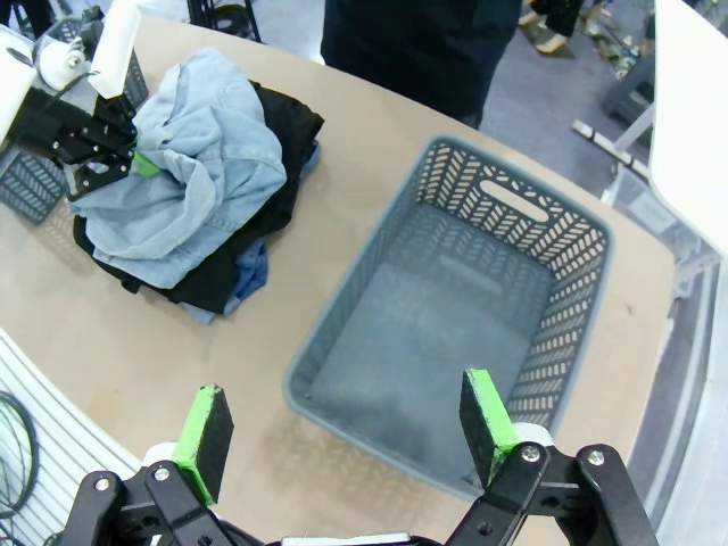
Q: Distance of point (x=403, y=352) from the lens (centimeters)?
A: about 44.8 centimeters
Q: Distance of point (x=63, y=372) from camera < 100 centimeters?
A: yes
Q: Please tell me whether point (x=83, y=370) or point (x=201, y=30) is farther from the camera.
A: point (x=201, y=30)
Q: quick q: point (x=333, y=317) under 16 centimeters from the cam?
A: no
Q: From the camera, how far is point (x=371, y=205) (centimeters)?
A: about 50.7 centimeters
